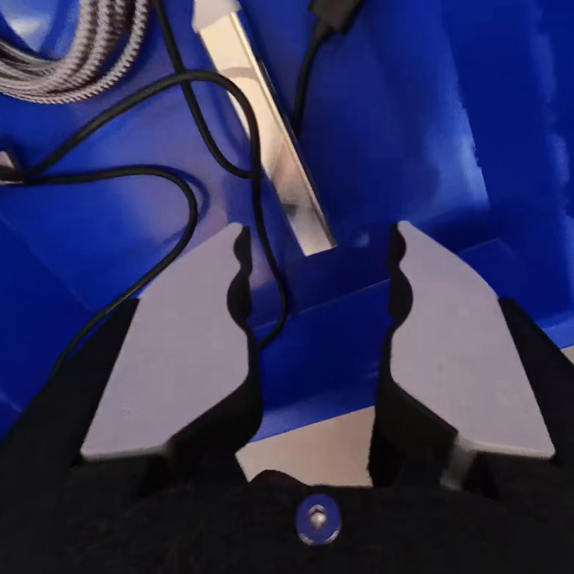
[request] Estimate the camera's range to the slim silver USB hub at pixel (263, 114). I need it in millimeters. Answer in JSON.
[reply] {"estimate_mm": 124}
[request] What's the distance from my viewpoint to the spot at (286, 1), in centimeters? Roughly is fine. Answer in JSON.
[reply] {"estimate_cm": 11}
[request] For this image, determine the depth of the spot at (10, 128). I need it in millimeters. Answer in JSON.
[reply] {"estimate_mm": 146}
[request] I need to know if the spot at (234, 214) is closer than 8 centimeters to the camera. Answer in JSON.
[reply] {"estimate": false}
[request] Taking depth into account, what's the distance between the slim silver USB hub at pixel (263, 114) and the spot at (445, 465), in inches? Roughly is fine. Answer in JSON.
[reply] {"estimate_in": 4}
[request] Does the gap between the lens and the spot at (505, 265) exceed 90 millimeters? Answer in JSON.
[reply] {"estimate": true}
